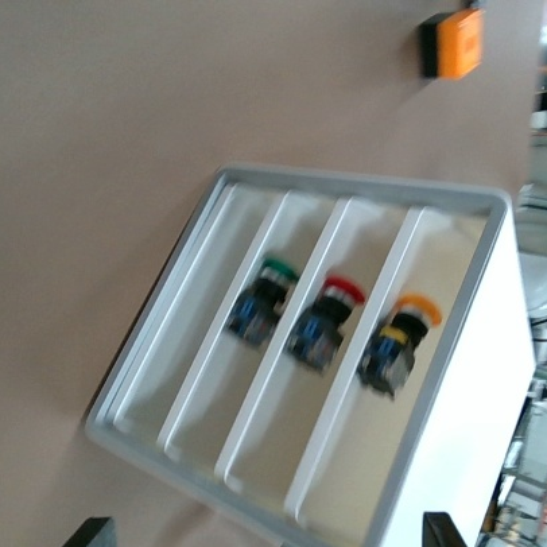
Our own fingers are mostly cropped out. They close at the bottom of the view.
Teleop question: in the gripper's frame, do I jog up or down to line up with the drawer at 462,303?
up
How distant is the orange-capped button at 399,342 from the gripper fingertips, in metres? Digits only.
0.246
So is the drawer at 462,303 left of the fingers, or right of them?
right
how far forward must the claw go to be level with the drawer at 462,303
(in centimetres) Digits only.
19.3
